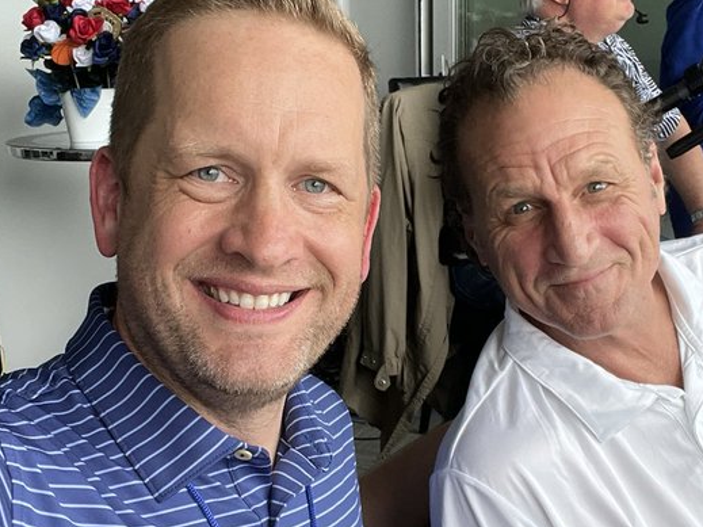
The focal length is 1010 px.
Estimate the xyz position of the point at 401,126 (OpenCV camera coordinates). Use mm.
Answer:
(103, -278, 2063)

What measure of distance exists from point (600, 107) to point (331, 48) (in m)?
0.39

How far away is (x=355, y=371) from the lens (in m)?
2.18

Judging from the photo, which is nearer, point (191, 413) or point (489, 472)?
point (191, 413)

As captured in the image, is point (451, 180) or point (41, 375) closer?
point (41, 375)

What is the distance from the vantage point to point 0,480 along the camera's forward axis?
0.65m

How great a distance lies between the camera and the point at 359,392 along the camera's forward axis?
2.18 metres

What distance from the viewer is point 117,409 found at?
761 mm

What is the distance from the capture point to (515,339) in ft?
3.66

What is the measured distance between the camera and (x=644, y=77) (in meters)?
2.66

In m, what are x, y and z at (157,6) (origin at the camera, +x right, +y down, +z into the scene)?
(-0.17, -0.22, 0.88)

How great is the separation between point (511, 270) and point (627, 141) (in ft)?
0.66

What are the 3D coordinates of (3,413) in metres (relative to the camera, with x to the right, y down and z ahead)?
(-0.25, 0.11, 0.73)

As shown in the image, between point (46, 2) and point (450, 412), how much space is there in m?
1.89

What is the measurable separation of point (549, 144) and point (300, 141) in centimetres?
38

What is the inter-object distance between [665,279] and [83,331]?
720 millimetres

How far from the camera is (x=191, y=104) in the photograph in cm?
83

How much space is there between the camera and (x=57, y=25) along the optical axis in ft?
10.3

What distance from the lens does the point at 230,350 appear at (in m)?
0.81

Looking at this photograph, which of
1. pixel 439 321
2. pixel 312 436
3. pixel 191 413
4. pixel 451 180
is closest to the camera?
pixel 191 413

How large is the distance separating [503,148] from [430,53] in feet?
11.1

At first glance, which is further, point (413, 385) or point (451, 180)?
point (413, 385)

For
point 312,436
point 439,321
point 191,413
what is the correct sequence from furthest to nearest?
point 439,321, point 312,436, point 191,413
